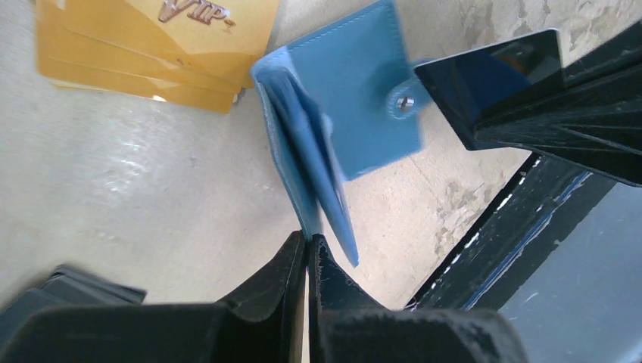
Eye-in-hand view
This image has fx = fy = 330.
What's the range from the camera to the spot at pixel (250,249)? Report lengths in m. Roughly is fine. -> I'd estimate 0.23 m.
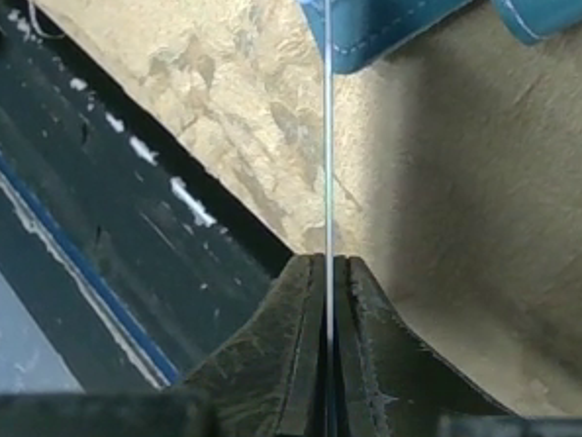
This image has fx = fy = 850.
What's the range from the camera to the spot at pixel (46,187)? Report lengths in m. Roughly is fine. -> I'd estimate 0.28 m.
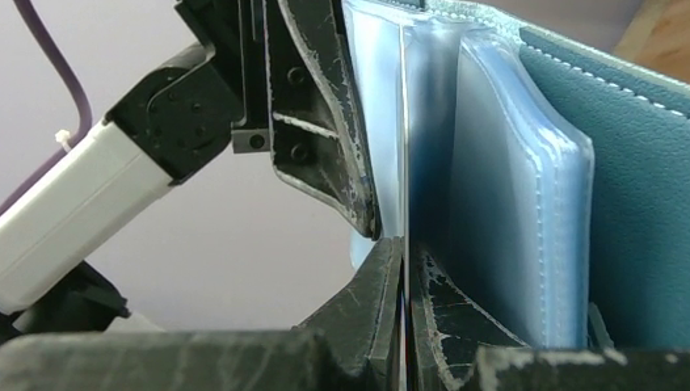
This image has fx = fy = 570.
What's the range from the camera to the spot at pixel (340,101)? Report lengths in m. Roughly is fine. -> I'd estimate 0.18 m.
